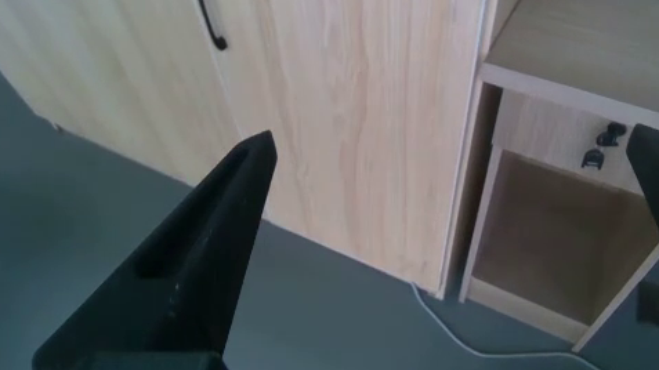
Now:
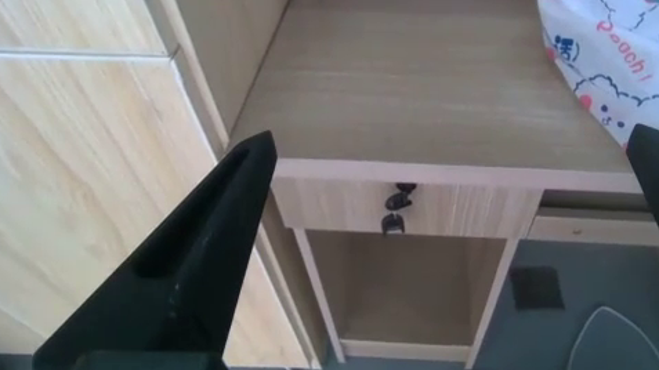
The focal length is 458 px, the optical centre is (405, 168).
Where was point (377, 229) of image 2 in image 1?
[574, 164]
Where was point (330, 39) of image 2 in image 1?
[574, 1]
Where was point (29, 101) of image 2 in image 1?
out of view
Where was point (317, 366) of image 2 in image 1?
[441, 295]
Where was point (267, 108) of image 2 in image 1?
[516, 38]
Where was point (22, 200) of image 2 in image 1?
[315, 65]
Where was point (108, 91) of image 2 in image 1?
out of view
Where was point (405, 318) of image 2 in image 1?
[533, 281]
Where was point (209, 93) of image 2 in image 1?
[495, 9]
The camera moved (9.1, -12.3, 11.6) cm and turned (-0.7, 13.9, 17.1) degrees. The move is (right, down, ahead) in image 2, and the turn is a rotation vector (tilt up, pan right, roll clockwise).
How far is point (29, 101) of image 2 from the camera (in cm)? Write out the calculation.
Same point in image 1: out of view, so can't triangulate
Depth by eye ≈ 38.5 cm
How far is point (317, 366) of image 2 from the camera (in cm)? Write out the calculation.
Same point in image 1: (441, 295)
Lens distortion: small
With the camera's turn undone = (441, 295) rotated by (0.7, -13.9, -17.1) degrees = (366, 289)
Parallax in y = 289 - 366 = -77 px
Pixels from centre = 289 - 168 = 121 px
Depth = (focal length * move down - pixels from centre * move ahead) / parallax = (458 * (-12.3) - 121 * 11.6) / (-77) = (-5633.4 - 1403.6) / (-77) = -7037 / (-77) = 91.4 cm
